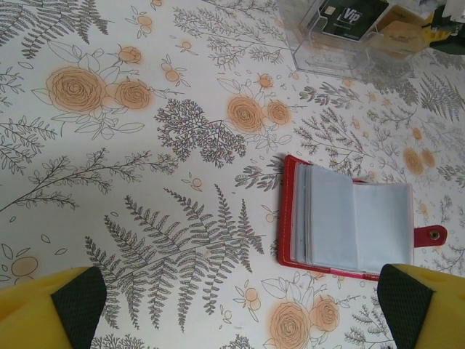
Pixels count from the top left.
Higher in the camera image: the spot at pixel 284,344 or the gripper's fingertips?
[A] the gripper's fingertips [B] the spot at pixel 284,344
A

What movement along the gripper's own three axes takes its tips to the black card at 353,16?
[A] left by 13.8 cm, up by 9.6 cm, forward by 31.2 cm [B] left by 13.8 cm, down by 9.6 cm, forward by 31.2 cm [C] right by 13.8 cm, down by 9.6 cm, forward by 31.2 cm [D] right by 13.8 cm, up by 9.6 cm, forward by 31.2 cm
D

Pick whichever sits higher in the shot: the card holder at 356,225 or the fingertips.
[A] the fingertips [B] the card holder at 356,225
B

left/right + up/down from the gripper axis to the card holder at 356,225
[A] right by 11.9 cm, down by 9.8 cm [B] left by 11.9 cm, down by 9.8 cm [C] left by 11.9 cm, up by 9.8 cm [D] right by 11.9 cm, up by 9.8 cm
A

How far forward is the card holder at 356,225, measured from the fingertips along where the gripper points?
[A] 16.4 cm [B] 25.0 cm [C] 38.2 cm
A

